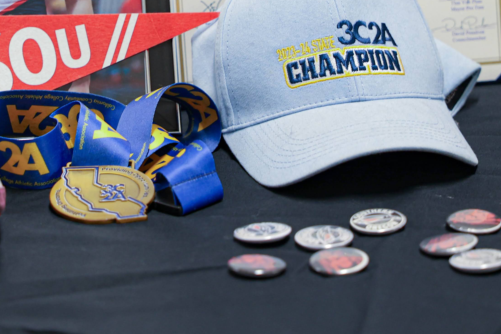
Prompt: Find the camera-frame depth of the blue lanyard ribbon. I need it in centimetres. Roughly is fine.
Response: 65 cm or so.

